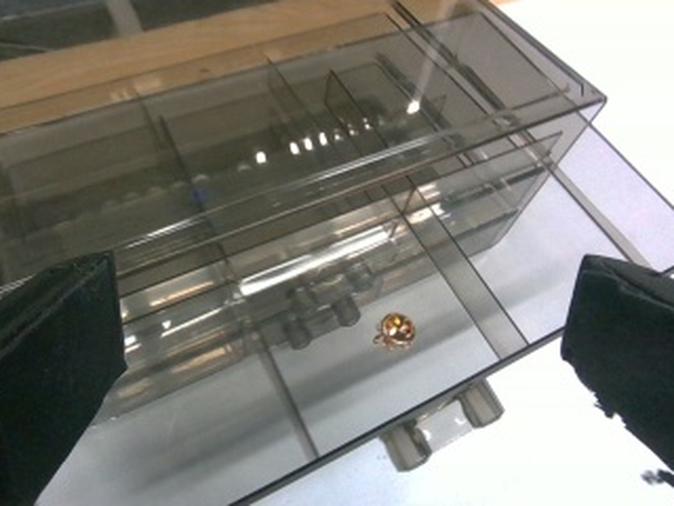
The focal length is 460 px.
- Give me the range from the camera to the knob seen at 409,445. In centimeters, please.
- 12.3 cm
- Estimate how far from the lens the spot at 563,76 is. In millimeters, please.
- 185 mm
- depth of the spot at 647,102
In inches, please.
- 14.1 in
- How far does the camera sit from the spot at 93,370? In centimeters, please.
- 7.6 cm
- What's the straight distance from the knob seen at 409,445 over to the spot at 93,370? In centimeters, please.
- 8.3 cm
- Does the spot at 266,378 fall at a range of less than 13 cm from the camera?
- no
